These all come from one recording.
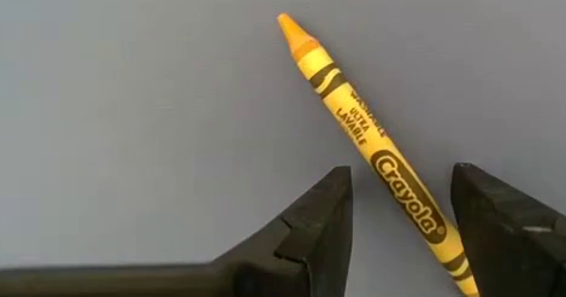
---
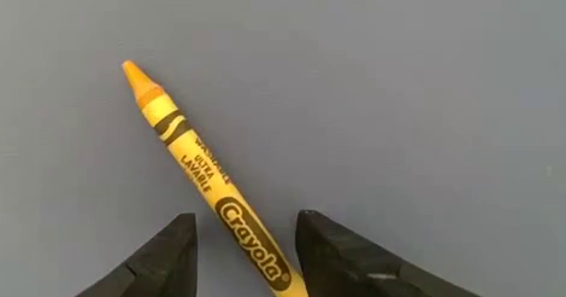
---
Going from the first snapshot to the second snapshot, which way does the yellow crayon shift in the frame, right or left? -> Left
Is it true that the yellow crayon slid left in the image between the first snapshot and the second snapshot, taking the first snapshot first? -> Yes
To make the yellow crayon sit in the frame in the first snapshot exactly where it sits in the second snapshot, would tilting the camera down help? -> No
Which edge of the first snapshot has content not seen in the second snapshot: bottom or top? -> Bottom
